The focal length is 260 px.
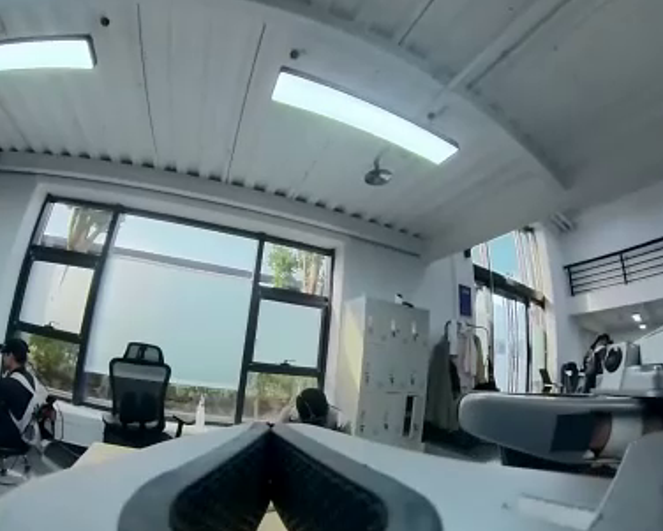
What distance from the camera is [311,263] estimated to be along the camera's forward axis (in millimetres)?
3228

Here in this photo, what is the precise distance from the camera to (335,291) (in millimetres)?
3072

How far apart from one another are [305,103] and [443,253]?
2.594 m

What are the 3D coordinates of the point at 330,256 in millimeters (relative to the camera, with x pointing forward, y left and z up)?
(3360, 8, 111)

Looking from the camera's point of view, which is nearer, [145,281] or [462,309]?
[145,281]

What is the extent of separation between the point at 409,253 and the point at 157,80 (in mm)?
3220

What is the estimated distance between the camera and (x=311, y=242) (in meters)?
3.189

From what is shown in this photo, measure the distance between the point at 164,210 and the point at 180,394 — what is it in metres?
1.959

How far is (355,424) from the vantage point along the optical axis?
2128 millimetres

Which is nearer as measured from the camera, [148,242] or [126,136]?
[126,136]

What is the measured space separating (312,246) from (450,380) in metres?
2.300

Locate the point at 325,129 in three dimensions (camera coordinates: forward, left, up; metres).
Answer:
(1.964, 0.016, 1.034)

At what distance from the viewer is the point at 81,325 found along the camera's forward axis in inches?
70.52

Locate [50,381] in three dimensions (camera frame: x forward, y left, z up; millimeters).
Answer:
(1516, 2690, -1106)

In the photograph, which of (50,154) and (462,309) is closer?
(50,154)

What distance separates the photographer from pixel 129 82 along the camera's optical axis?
132.0 cm

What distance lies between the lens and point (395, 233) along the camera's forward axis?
3.432 m

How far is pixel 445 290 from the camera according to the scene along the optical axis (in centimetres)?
375.5

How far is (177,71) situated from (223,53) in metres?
0.343

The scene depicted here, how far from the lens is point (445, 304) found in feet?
12.069

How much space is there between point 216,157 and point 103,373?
2372 millimetres
